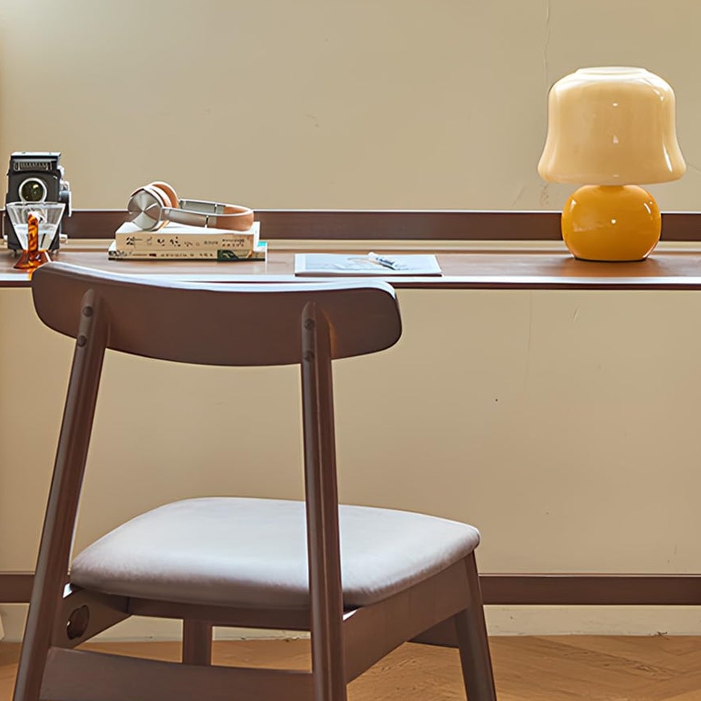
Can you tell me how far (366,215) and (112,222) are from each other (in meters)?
0.41

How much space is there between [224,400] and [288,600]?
2.38 metres

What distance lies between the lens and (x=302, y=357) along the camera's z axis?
121 inches

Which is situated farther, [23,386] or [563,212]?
[23,386]

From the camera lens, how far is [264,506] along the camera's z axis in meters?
3.72

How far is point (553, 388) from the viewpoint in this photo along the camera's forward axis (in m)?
5.53

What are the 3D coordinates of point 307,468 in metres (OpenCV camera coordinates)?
(-0.04, 0.12, 3.09)

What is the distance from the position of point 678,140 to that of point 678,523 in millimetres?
720

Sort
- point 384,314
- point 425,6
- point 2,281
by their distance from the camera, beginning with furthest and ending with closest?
1. point 425,6
2. point 2,281
3. point 384,314

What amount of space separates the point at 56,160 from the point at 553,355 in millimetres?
1298

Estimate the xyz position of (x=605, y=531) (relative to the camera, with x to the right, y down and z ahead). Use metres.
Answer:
(0.48, 0.34, 5.60)

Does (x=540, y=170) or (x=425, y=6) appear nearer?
(x=540, y=170)

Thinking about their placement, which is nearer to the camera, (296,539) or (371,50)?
(296,539)

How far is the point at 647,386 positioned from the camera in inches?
218

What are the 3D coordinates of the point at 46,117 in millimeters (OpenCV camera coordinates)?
(-543, -417, 5354)

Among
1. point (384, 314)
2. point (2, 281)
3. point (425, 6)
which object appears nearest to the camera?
point (384, 314)

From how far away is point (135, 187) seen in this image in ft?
17.7

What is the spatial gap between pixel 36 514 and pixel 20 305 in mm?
393

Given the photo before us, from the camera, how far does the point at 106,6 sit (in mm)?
5312

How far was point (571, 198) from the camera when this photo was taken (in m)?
4.51

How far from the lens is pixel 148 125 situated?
212 inches

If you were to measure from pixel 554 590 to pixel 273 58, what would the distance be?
1.21 m

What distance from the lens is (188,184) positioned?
541 centimetres
